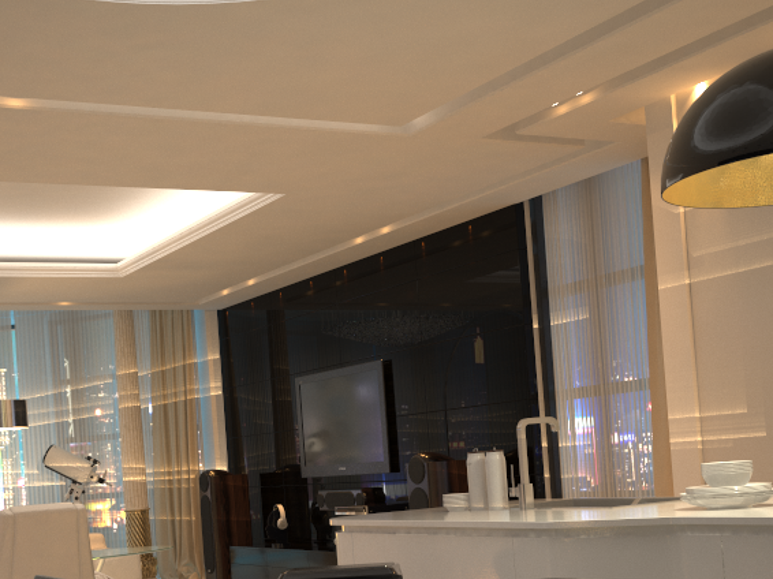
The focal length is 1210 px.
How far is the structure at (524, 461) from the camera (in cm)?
416.2
